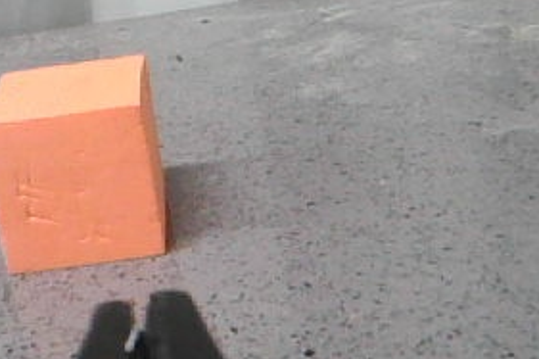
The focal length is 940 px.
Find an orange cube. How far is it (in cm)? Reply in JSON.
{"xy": [66, 131], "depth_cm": 33.3}
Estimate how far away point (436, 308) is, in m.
0.295
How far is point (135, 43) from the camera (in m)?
0.612
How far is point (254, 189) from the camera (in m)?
0.391
